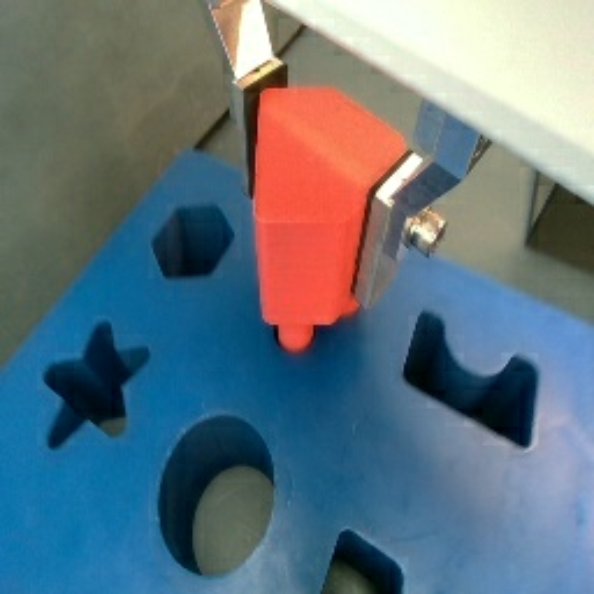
Q1. what is distance of the point at (351,414) to the camera
(A) 10.4 cm
(B) 20.4 cm
(C) 14.6 cm
A1. C

Q2. Distance of the point at (242,228) from camera < 9 cm?
(A) No
(B) Yes
A2. A

Q3. Could you estimate how far the point at (551,525) is from the camera?
(A) 34.0 cm
(B) 20.6 cm
(C) 12.5 cm
A3. C

Q4. Compute the depth of the point at (279,395) in camera coordinates.
(A) 31.5 cm
(B) 65.8 cm
(C) 15.1 cm
A4. C

